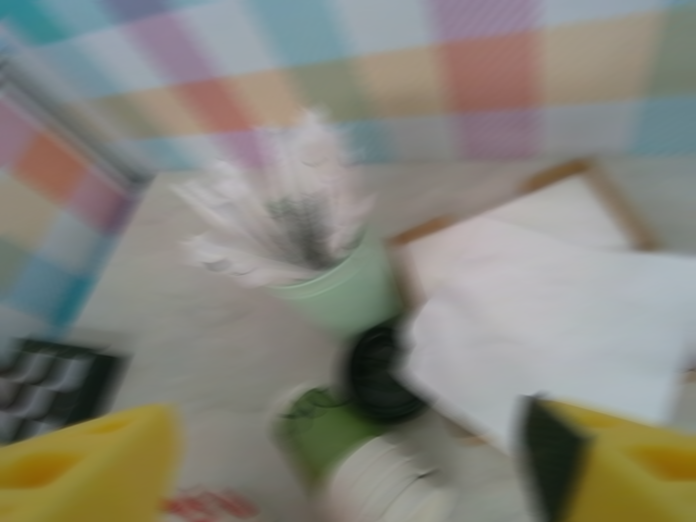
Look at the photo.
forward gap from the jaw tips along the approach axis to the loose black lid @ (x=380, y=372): 10.3 inches.
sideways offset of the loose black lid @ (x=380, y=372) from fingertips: Right: 1.3 inches.
